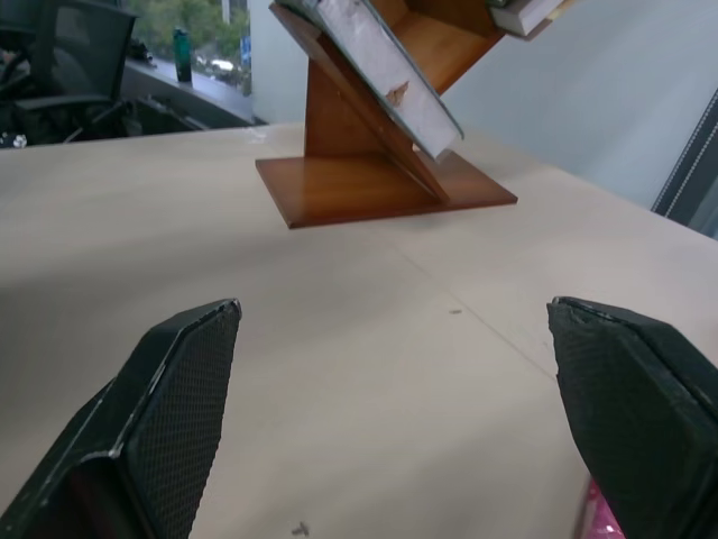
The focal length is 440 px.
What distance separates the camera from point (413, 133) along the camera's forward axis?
387mm

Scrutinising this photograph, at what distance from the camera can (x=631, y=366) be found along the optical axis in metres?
0.070

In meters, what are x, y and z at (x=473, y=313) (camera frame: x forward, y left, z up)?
(0.355, -0.098, -0.037)

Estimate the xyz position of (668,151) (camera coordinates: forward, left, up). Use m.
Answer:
(0.748, -0.543, 0.202)

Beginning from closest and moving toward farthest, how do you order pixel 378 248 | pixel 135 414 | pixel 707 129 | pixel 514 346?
pixel 135 414, pixel 514 346, pixel 378 248, pixel 707 129

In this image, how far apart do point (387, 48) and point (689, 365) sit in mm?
339

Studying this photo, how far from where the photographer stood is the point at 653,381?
0.065 m

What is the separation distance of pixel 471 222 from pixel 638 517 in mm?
428

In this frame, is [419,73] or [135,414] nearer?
[135,414]

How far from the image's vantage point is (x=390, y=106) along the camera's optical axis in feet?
1.217

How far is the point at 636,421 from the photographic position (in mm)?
69

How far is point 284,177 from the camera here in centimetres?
50.0

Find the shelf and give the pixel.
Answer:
[370, 186]

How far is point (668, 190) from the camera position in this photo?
0.757 metres

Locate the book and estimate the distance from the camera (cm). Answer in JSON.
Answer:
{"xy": [386, 67], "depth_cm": 35.4}

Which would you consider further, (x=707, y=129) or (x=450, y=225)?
(x=707, y=129)

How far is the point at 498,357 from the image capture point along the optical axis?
12.44 inches

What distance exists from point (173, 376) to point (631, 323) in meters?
0.077

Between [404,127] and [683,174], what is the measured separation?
2.060ft
